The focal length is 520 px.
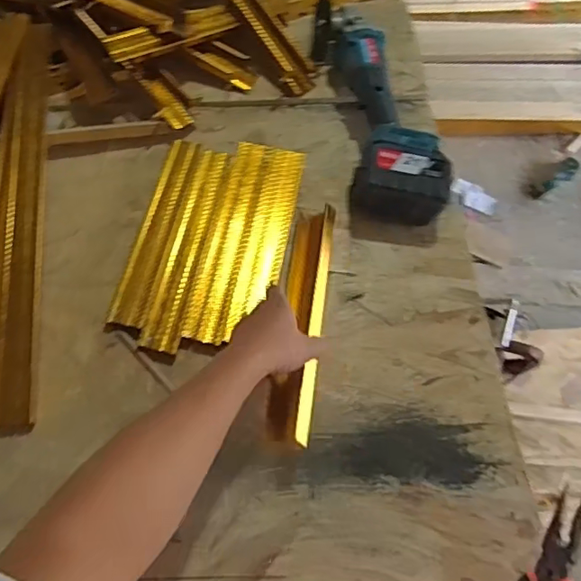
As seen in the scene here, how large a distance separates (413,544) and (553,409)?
101.8 centimetres

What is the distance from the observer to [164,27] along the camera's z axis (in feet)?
2.298

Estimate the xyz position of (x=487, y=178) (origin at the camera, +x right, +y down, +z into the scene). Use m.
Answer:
(0.648, -0.388, 1.861)

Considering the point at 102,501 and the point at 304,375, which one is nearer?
the point at 102,501

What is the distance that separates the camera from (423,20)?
193.0 cm

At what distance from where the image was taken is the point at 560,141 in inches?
75.84

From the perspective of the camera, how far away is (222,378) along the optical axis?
482mm

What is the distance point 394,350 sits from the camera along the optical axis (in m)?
0.681

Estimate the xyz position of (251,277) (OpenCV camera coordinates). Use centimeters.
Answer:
(-5.4, -1.9, 68.3)

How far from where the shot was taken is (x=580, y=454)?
56.44 inches

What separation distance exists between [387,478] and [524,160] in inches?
59.08

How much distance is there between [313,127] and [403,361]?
0.367m

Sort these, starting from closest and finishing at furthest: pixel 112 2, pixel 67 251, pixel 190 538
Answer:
pixel 190 538 < pixel 67 251 < pixel 112 2

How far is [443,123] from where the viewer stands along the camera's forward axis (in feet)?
6.798

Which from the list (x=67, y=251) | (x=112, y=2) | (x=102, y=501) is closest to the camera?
(x=102, y=501)

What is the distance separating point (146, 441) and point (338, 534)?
0.283 meters

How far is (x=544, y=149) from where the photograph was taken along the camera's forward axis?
6.246ft

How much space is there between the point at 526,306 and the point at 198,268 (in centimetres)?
122.7

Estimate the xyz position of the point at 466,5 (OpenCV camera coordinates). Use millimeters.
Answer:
(732, -1215, 2238)

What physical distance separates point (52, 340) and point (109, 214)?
7.54 inches

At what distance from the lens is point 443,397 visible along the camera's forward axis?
0.656 m

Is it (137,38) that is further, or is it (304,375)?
(137,38)

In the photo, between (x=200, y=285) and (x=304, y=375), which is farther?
(x=200, y=285)
